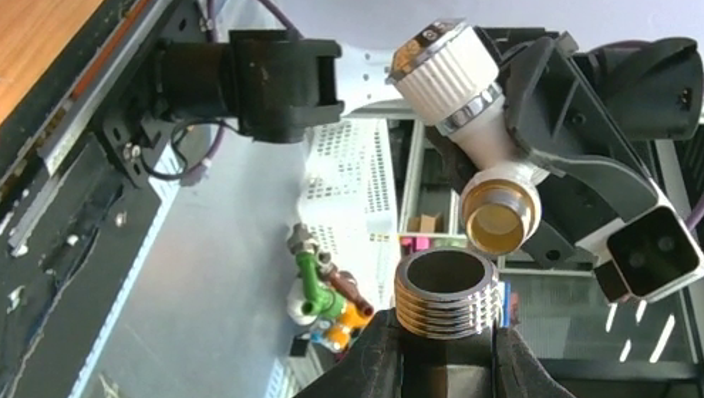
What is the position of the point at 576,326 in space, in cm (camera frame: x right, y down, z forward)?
(164.7, 93.2, 427.0)

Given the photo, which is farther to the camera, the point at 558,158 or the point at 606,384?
the point at 606,384

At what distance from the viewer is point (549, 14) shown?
77.2cm

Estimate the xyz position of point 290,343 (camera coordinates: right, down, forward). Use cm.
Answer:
(-8.5, 20.8, 89.3)

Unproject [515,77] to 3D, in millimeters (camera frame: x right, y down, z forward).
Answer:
(68, -50, 251)

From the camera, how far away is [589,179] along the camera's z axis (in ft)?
0.881

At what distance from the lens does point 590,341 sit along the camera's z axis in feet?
13.760

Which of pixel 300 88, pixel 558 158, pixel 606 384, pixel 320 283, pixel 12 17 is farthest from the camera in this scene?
pixel 606 384

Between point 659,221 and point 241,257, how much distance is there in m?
0.515

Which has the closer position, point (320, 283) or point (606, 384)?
point (320, 283)

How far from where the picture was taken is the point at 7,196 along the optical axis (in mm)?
409

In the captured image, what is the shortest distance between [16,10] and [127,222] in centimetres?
16.6

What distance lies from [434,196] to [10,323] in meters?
4.287

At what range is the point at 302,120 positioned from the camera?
0.510 meters

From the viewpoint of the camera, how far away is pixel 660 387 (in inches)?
152.52

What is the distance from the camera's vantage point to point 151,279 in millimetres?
543

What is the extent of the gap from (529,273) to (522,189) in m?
4.545

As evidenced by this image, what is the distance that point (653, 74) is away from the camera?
0.344 meters

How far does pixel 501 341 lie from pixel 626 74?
285 mm

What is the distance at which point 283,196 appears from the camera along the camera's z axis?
870 millimetres

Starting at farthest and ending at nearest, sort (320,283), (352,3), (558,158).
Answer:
(320,283), (352,3), (558,158)

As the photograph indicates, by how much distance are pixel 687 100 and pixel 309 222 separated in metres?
0.652

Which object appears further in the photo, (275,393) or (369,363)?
(275,393)
